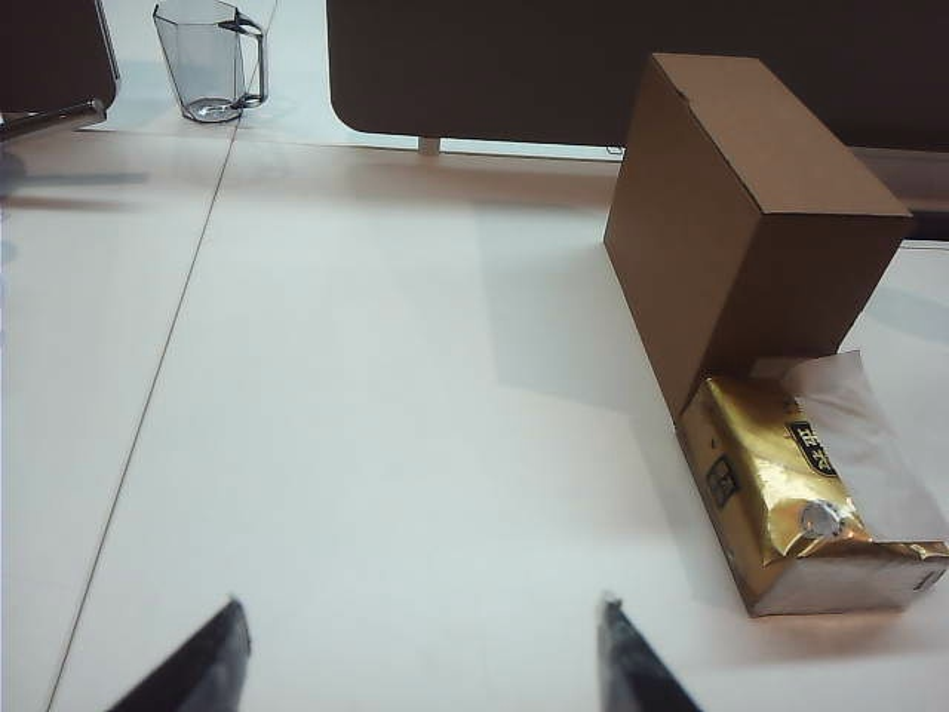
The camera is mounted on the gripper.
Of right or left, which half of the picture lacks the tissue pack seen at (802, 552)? left
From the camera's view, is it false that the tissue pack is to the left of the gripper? yes
